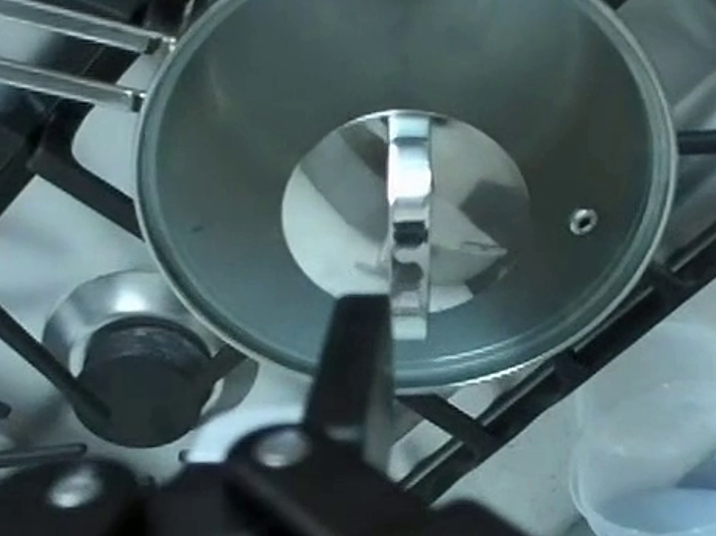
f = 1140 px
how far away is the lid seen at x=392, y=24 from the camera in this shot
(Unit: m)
0.339 m, roughly.
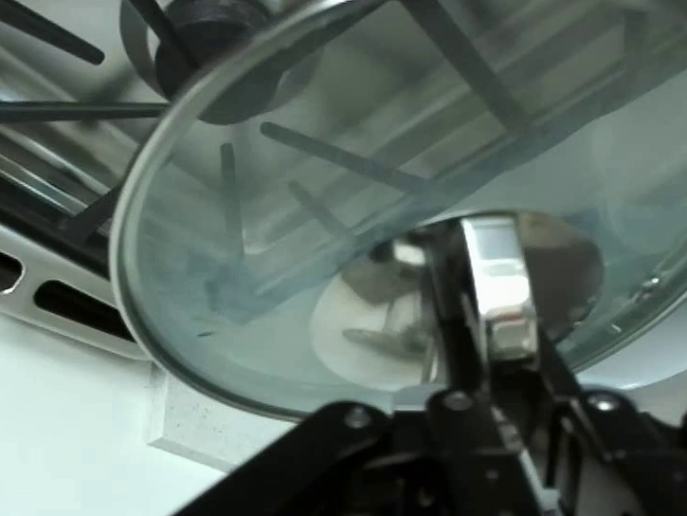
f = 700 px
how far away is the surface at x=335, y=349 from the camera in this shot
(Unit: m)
0.200 m, roughly.
